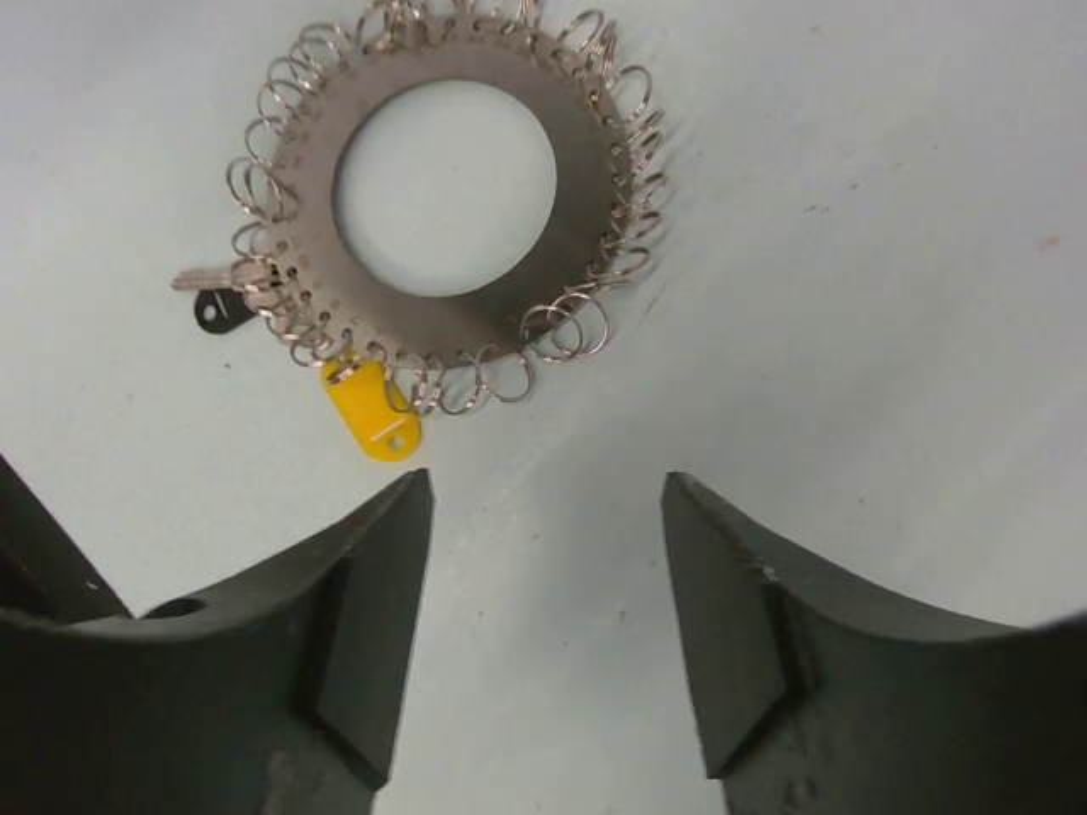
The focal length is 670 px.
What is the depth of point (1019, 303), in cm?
21.4
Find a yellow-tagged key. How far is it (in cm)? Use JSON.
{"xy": [391, 433], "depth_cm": 24.1}
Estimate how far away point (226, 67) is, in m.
0.271
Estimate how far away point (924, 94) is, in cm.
22.6
